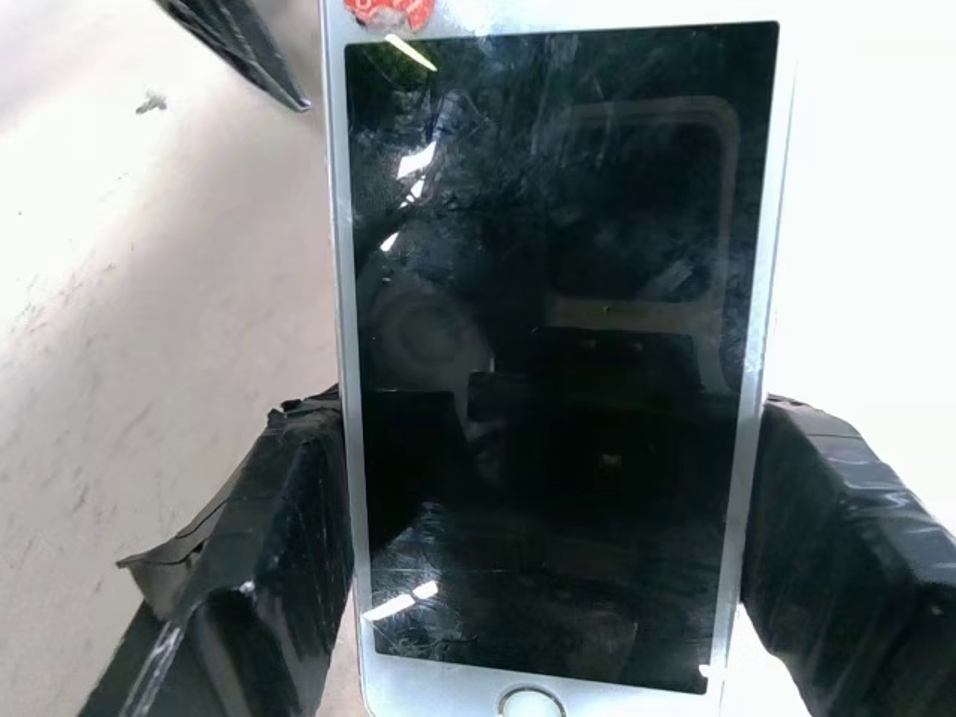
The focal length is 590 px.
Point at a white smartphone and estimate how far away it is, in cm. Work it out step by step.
Position in the image: (559, 171)
Endpoints: (341, 358), (762, 358)
Size in pixels = 762 − 341 = 421 px
Actual size ≈ 5.1 cm
Distance from the camera = focal length × actual size / size in pixels = 590 × 5.1 / 421 = 7.1 cm
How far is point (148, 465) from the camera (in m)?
0.12
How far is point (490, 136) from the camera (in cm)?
6.8
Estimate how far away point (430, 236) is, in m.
0.07
